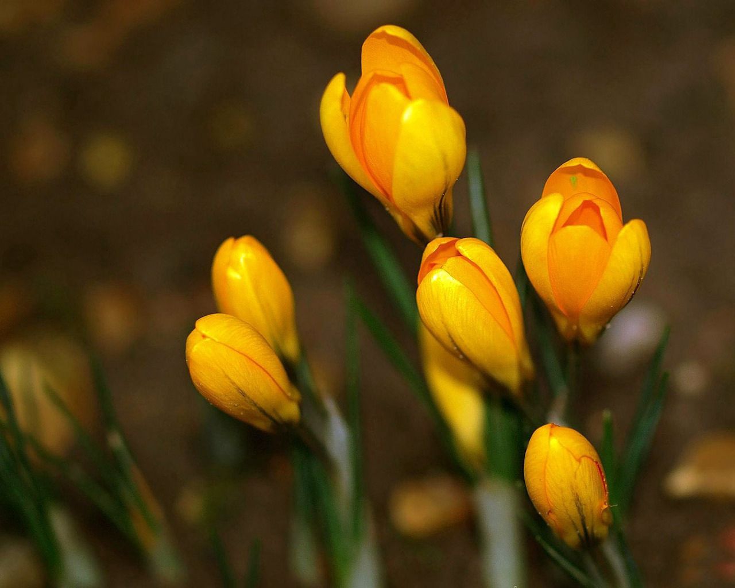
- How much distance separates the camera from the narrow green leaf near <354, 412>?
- The z-distance from the camera to the narrow green leaf near <354, 412> is 239 mm.
